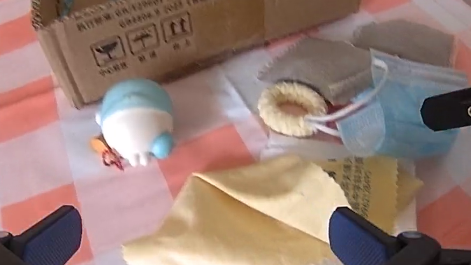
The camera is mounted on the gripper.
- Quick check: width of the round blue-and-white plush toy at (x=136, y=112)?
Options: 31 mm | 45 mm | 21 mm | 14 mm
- 45 mm
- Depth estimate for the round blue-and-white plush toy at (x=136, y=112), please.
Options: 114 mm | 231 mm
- 231 mm
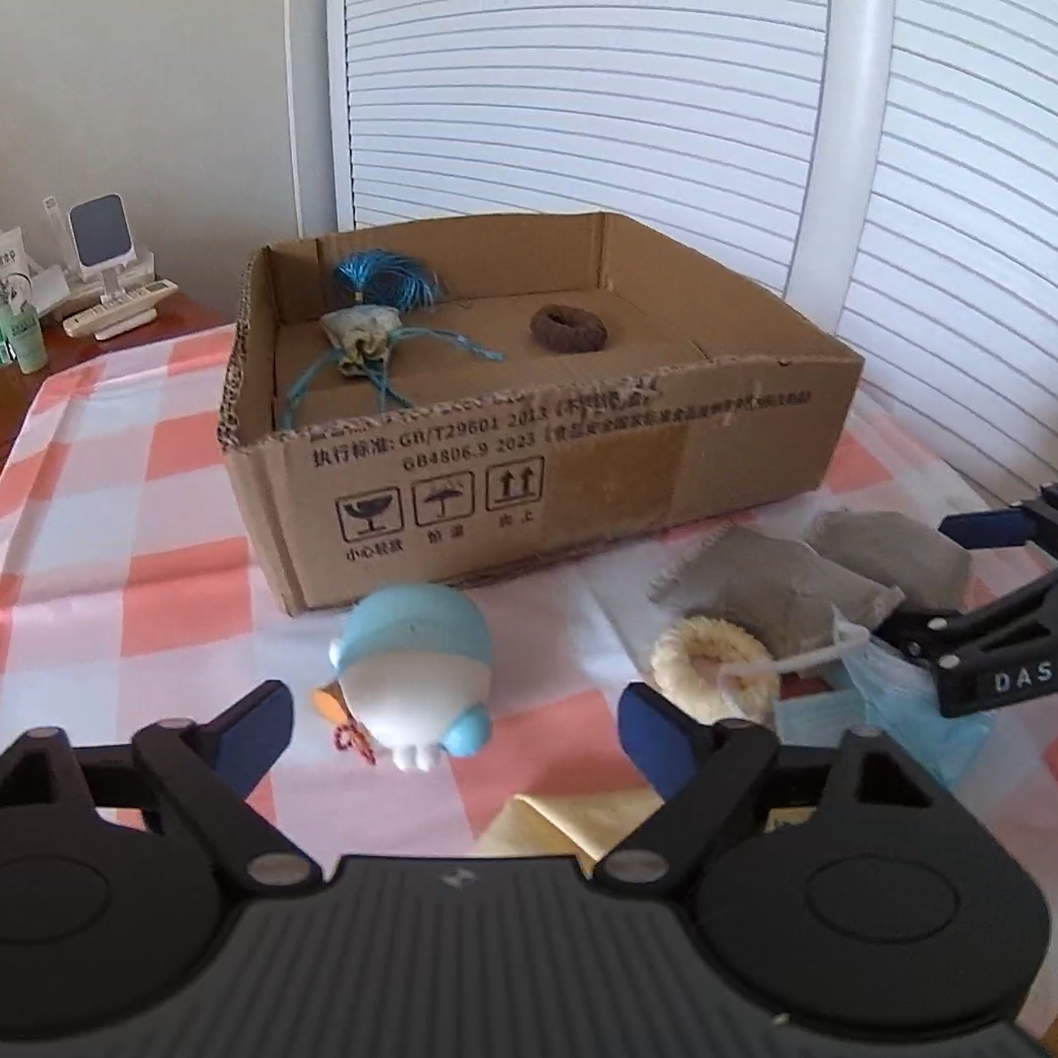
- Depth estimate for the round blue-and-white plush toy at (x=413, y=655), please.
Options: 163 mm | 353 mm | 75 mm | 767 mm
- 163 mm
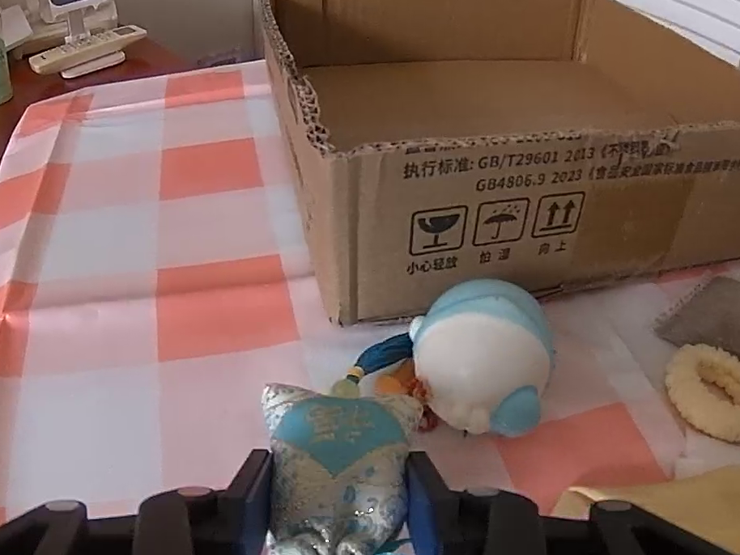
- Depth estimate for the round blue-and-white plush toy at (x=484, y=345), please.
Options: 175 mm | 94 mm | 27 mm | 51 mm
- 175 mm
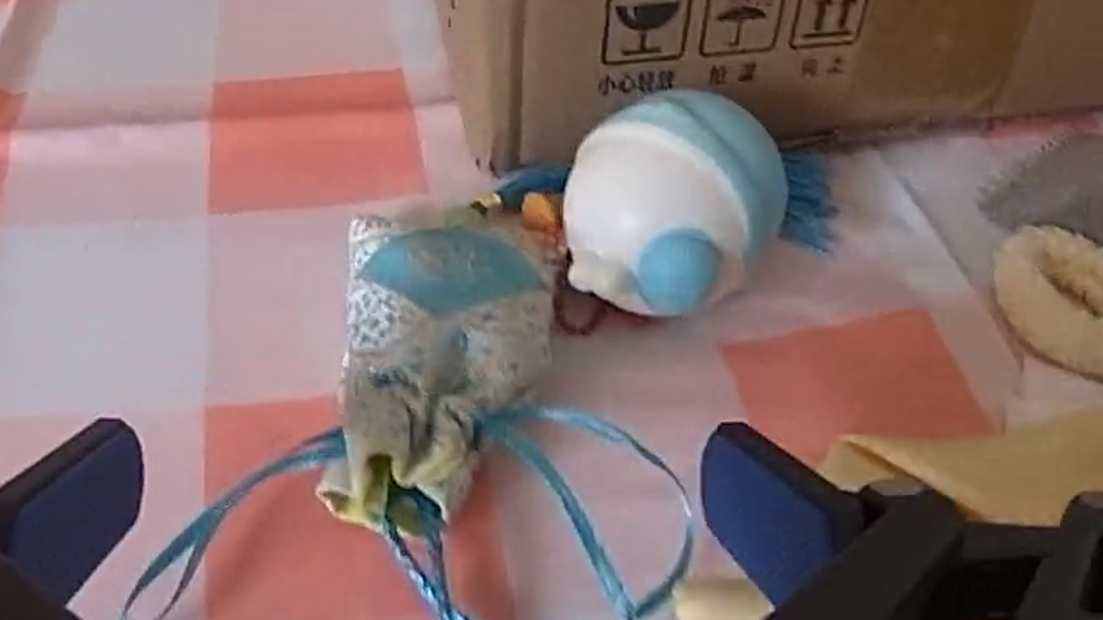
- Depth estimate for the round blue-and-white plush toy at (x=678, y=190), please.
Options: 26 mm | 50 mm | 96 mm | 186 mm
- 186 mm
